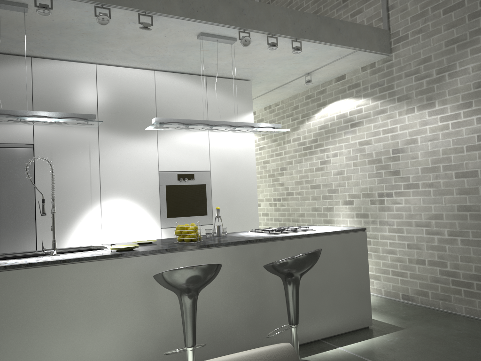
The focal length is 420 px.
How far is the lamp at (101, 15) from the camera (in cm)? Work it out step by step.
Edge pixels: (102, 4), (102, 25)
Actual size ≈ 17.1 cm
Apparent size = 25 - 4 = 21 px
Depth = focal length * actual size / apparent size = 420 * 17.1 / 21 = 342.0 cm
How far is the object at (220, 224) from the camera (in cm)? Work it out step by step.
Edge pixels: (218, 206), (218, 236)
Actual size ≈ 28.7 cm
Apparent size = 236 - 206 = 30 px
Depth = focal length * actual size / apparent size = 420 * 28.7 / 30 = 401.8 cm
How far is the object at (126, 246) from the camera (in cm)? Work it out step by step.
Edge pixels: (111, 246), (139, 246)
Actual size ≈ 21.5 cm
Apparent size = 139 - 111 = 28 px
Depth = focal length * actual size / apparent size = 420 * 21.5 / 28 = 322.5 cm
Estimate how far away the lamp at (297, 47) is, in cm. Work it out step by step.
Edge pixels: (296, 39), (296, 54)
Actual size ≈ 15.5 cm
Apparent size = 54 - 39 = 15 px
Depth = focal length * actual size / apparent size = 420 * 15.5 / 15 = 434.0 cm
